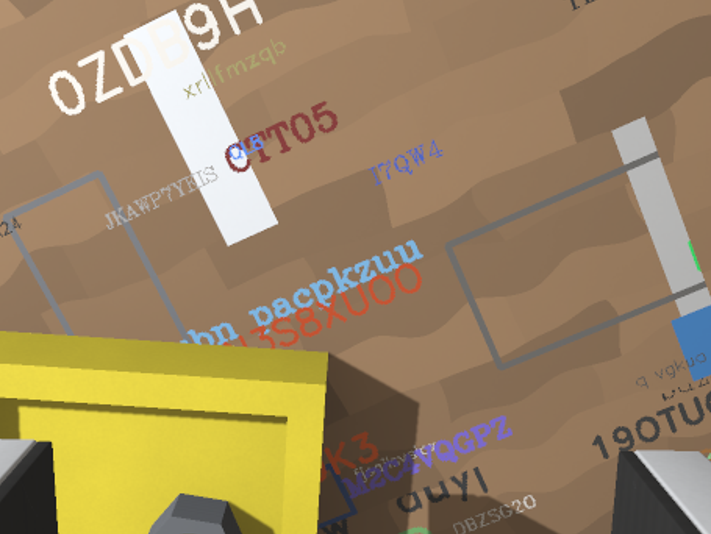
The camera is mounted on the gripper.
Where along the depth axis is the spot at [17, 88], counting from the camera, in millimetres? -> Approx. 166 millimetres.
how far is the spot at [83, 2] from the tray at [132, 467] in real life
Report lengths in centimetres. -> Approx. 10.2 centimetres.
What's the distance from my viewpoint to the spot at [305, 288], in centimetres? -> Approx. 17.7 centimetres.
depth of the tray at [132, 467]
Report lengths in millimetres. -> Approx. 184 millimetres.
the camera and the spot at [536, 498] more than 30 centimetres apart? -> No.
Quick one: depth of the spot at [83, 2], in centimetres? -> Approx. 16.2 centimetres.
